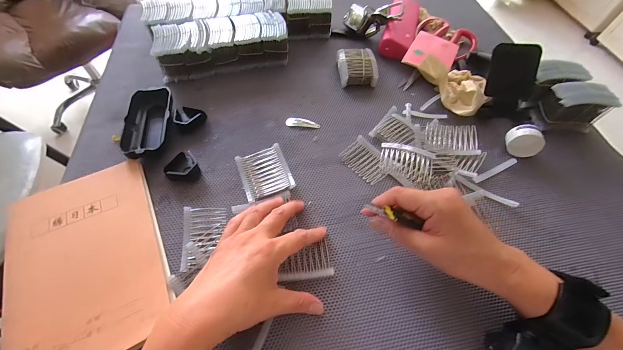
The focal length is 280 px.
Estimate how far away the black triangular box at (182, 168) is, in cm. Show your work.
Edges: (163, 170), (200, 170)
Actual size ≈ 4.5 cm
Size in pixels = 200 - 163 = 37 px
Distance = focal length · actual size / size in pixels = 280 · 4.5 / 37 = 34.1 cm
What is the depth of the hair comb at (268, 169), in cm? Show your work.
Edges: (241, 180), (287, 165)
Actual size ≈ 5.9 cm
Size in pixels = √((287 - 241)² + (180 - 165)²) = 48 px
Distance = focal length · actual size / size in pixels = 280 · 5.9 / 48 = 34.4 cm
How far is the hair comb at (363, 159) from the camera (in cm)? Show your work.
Edges: (349, 145), (383, 178)
Actual size ≈ 6.1 cm
Size in pixels = √((383 - 349)² + (178 - 145)²) = 47 px
Distance = focal length · actual size / size in pixels = 280 · 6.1 / 47 = 36.3 cm
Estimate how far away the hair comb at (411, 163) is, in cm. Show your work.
Edges: (381, 147), (436, 157)
Actual size ≈ 7.0 cm
Size in pixels = √((436 - 381)² + (157 - 147)²) = 56 px
Distance = focal length · actual size / size in pixels = 280 · 7.0 / 56 = 35.0 cm
